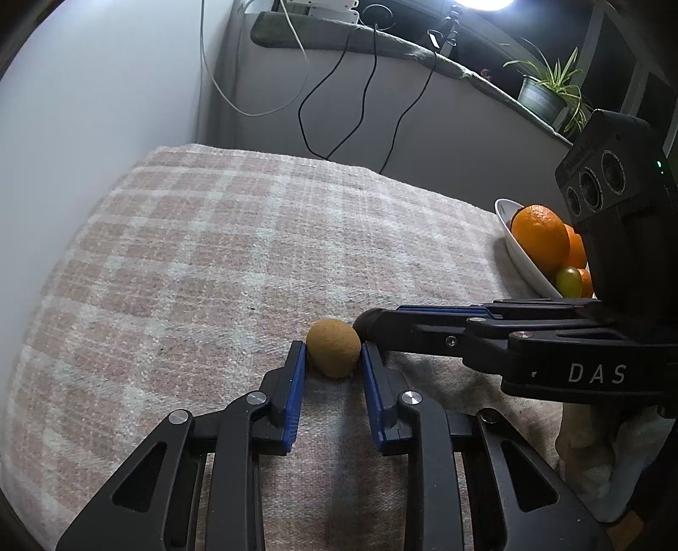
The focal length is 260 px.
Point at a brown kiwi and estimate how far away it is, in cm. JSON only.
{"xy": [333, 347], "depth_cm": 11.2}
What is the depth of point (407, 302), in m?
0.162
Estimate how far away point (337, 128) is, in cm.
45.1
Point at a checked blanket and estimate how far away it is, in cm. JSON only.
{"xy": [190, 254], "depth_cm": 14.3}
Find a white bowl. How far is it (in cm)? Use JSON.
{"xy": [519, 250], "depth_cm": 19.7}
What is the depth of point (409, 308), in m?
0.135
